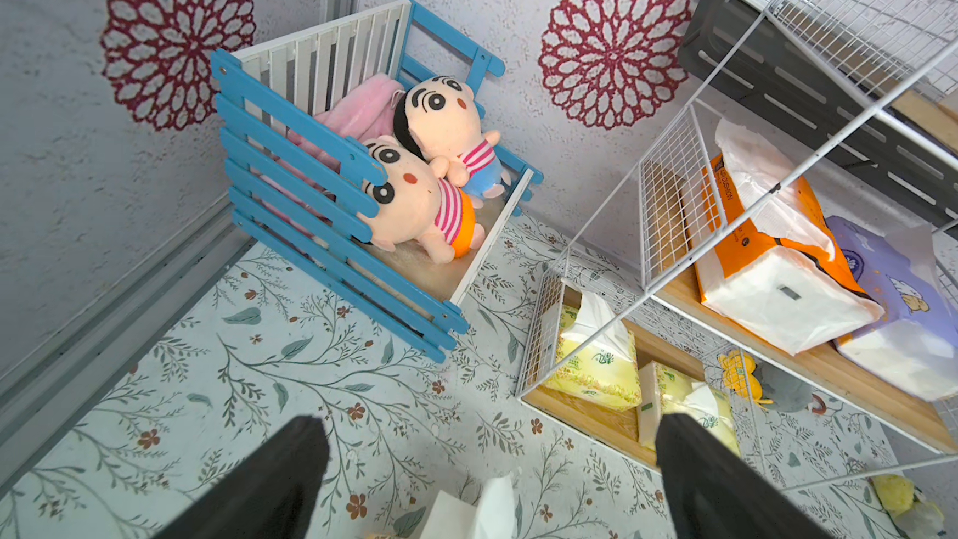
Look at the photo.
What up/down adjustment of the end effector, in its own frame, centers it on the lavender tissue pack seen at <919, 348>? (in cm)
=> Down by 13.0 cm.
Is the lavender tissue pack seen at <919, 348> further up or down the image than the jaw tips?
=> Up.
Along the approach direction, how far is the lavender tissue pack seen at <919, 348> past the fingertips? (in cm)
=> About 16.2 cm.
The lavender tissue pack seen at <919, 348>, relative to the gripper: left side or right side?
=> Right.
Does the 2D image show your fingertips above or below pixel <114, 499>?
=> Above.
